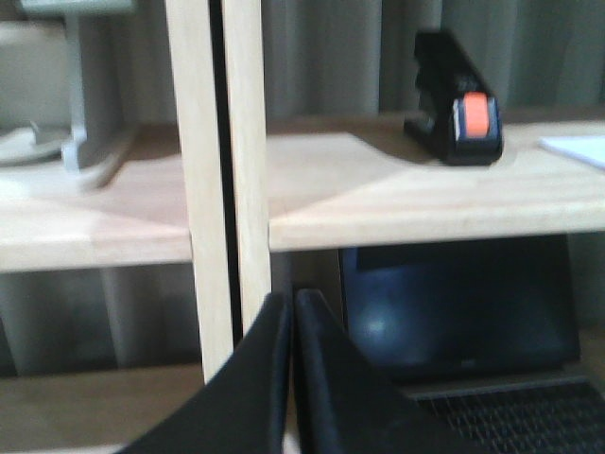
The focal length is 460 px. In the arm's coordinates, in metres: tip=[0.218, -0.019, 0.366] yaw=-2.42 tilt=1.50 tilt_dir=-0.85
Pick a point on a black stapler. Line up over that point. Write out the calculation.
Black stapler: at (460, 131)
Where the gripper would land: (290, 322)
Error right in the image ~ 0.132 m
Error up in the image ~ 0.239 m
Image right, in the arm's axes = (cos(yaw), sin(yaw)) = (cos(-2.42), sin(-2.42)) = (-0.751, -0.661)
Image up, in the arm's axes = (-sin(yaw), cos(yaw)) = (0.661, -0.751)
Move = error right * image right + error up * image up = 0.132 * (-0.751, -0.661) + 0.239 * (0.661, -0.751) = (0.059, -0.267) m
New position = tip + move = (0.218, -0.019) + (0.059, -0.267) = (0.277, -0.286) m
Distance to move = sqrt(0.059**2 + (-0.267)**2) = 0.273 m
Lined up already (within 0.02 m)? 0.273 >= 0.02, so no
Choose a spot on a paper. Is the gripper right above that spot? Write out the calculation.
Paper: at (560, 146)
Where the gripper would land: (290, 322)
Error right in the image ~ 0.231 m
Error up in the image ~ 0.273 m
Image right, in the arm's axes = (cos(yaw), sin(yaw)) = (cos(-2.42), sin(-2.42)) = (-0.751, -0.661)
Image up, in the arm's axes = (-sin(yaw), cos(yaw)) = (0.661, -0.751)
Move = error right * image right + error up * image up = 0.231 * (-0.751, -0.661) + 0.273 * (0.661, -0.751) = (0.007, -0.358) m
New position = tip + move = (0.218, -0.019) + (0.007, -0.358) = (0.225, -0.377) m
Distance to move = sqrt(0.007**2 + (-0.358)**2) = 0.358 m
Lined up (within 0.02 m)? 0.358 >= 0.02, so no
